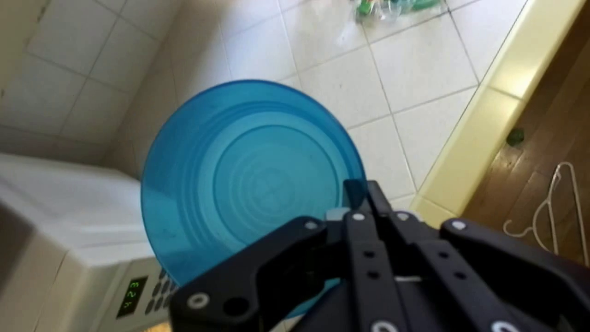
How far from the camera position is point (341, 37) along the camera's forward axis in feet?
1.623

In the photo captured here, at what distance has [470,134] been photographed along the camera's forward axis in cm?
41.1

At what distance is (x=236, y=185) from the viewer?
183 millimetres

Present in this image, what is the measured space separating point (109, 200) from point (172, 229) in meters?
0.278

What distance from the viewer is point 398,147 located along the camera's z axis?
440mm

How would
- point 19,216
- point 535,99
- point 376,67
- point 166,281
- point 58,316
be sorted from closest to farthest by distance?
point 58,316 < point 19,216 < point 166,281 < point 376,67 < point 535,99

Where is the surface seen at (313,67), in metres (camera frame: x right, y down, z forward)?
(0.023, -0.149, 0.503)

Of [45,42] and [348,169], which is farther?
[45,42]

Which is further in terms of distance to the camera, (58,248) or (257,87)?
(58,248)

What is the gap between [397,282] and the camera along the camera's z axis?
9.4cm

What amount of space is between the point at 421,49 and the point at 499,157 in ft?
3.048

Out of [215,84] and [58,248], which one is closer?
[58,248]

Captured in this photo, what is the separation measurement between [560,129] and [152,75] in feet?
4.154

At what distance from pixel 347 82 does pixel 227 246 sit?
14.04 inches

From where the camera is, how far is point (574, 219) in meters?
1.089

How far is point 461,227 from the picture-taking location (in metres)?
0.119

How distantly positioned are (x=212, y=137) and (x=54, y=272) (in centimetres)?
18.8

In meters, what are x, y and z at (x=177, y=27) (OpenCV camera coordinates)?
(-0.221, -0.257, 0.623)

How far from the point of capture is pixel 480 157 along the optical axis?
0.404 metres

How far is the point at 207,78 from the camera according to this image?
573mm

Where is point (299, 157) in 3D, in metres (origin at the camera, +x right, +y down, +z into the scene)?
(0.001, -0.005, 0.179)

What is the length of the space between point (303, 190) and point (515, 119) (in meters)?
0.341

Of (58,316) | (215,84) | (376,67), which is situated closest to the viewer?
(58,316)
